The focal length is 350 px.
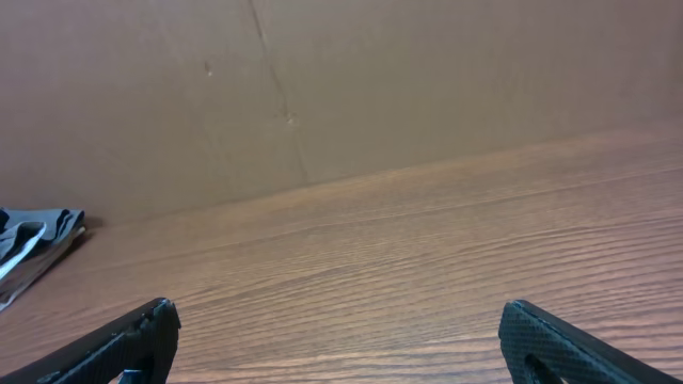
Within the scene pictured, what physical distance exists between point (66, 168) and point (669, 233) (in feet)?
2.923

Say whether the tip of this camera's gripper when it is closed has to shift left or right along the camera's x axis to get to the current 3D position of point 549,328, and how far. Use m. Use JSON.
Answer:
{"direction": "right", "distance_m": 0.046}

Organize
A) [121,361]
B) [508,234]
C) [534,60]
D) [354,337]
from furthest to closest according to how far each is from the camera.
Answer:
[534,60] → [508,234] → [354,337] → [121,361]

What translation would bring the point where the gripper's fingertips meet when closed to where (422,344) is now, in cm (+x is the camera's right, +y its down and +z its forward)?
(7.1, 9.6, 19.8)

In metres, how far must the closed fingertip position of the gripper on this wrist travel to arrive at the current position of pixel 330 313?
0.269

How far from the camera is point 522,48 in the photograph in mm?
531

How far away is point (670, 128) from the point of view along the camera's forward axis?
52.8cm

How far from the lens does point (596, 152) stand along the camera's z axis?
1.694 ft

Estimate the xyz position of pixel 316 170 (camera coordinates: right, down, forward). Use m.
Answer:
(-0.040, -0.037, 0.634)

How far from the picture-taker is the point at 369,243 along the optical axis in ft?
1.449

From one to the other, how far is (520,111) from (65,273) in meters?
0.799

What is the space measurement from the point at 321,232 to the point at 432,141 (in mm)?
261

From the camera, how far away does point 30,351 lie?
1.333 feet

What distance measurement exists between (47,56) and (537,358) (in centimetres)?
73.4

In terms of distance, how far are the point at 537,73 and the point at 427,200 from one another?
0.910 feet

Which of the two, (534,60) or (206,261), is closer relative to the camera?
(206,261)

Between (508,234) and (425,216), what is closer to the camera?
(508,234)

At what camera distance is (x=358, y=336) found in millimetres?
315

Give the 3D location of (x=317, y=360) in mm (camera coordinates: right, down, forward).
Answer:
(-18, 149, 303)

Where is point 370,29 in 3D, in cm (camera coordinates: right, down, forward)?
(4.9, -24.4, 52.2)

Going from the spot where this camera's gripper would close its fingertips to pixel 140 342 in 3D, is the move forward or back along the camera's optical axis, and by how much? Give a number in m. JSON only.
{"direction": "back", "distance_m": 0.017}

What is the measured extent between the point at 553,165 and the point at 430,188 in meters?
0.182

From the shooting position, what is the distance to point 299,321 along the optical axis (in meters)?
0.348

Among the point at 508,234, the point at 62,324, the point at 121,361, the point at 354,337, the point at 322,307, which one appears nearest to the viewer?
the point at 121,361

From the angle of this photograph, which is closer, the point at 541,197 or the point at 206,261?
the point at 541,197

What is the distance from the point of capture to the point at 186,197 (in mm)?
666

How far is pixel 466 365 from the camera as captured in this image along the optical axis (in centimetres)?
26.6
